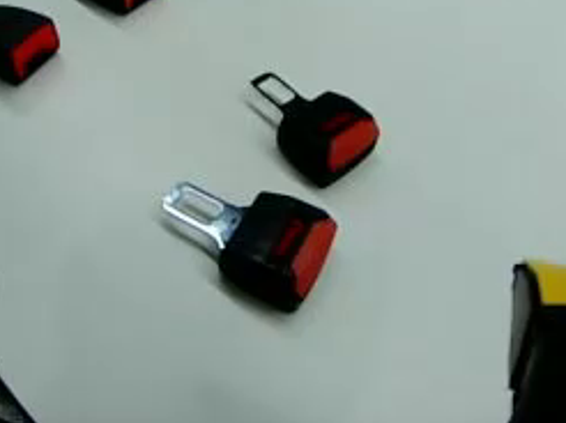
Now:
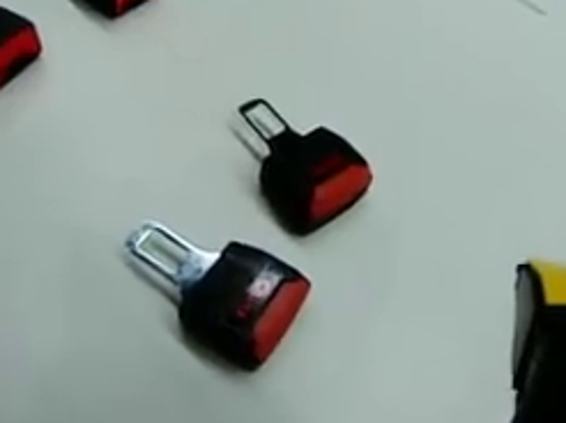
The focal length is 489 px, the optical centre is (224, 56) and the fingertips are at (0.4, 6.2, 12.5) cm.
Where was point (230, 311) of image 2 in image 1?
[269, 250]
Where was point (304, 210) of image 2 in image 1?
[322, 163]
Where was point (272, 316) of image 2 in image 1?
[307, 253]
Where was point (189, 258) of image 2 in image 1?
[223, 211]
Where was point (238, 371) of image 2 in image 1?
[277, 313]
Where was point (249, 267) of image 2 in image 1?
[282, 212]
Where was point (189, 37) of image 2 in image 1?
[196, 27]
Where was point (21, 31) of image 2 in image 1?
[40, 27]
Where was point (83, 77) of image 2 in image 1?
[101, 67]
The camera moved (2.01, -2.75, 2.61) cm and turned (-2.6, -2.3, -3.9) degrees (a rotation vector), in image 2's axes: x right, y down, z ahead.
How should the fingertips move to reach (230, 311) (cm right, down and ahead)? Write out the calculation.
In image 1: (269, 250)
Lens distortion: too large to triangulate
Depth by eye ≈ 19.0 cm
Right of the camera ≈ 0.3 cm
Down from the camera ≈ 11.0 cm
Offset = (right, down, depth) - fingertips = (0.3, 11.0, 19.0) - (0.4, 6.2, 12.5) = (-0.1, 4.8, 6.5) cm
Would the fingertips close on that exact spot? no
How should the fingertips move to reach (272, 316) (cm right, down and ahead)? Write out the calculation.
In image 1: (307, 253)
Lens distortion: too large to triangulate
Depth by eye ≈ 19.0 cm
Right of the camera ≈ 2.1 cm
Down from the camera ≈ 11.3 cm
Offset = (right, down, depth) - fingertips = (2.1, 11.3, 19.0) - (0.4, 6.2, 12.5) = (1.7, 5.1, 6.5) cm
Would the fingertips close on that exact spot? no
